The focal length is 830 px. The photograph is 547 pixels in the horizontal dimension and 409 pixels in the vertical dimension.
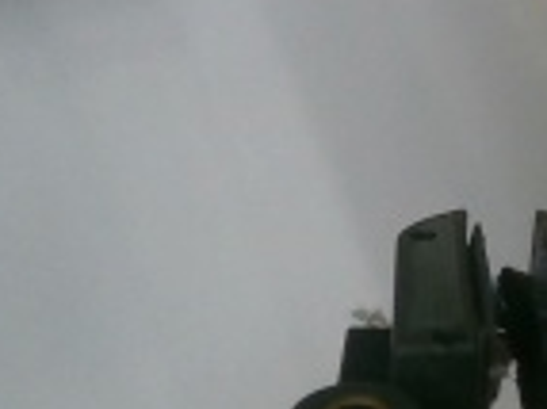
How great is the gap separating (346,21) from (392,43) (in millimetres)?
22

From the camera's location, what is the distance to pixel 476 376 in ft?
0.24

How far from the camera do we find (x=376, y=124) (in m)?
0.34

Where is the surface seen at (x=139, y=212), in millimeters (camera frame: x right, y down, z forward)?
(-52, 4, 351)

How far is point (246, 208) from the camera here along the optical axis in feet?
1.13

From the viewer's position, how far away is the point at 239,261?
1.113 ft

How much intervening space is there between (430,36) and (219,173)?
106 millimetres

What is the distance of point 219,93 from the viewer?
0.36 meters

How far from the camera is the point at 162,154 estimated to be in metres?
0.36

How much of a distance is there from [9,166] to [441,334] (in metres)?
0.31

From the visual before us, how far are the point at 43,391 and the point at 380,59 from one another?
0.621 ft

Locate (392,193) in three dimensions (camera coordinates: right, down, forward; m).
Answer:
(0.049, -0.004, 0.336)

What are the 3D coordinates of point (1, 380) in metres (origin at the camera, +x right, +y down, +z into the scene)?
(-0.103, 0.069, 0.342)

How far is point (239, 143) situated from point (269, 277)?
5.8 centimetres

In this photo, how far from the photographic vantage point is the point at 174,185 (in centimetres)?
35.2

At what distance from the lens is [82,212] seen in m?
0.35

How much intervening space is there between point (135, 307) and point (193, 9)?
0.426ft

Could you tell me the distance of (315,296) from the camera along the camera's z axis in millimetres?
330
